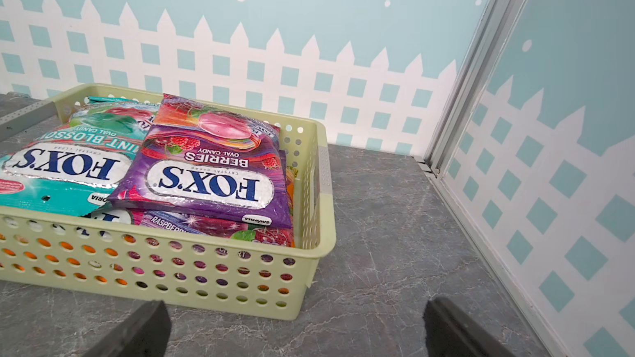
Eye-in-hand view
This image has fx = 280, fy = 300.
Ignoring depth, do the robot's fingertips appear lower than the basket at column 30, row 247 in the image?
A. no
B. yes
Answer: B
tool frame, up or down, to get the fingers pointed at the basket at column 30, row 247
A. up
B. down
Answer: B
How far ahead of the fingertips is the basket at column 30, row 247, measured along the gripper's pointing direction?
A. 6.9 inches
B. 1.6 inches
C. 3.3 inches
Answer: C
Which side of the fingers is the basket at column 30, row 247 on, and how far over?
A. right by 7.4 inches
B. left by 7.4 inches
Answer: B
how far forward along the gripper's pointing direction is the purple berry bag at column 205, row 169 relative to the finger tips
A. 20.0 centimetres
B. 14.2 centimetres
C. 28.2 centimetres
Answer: B
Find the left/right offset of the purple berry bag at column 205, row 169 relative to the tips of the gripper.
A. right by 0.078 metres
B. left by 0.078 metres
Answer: B
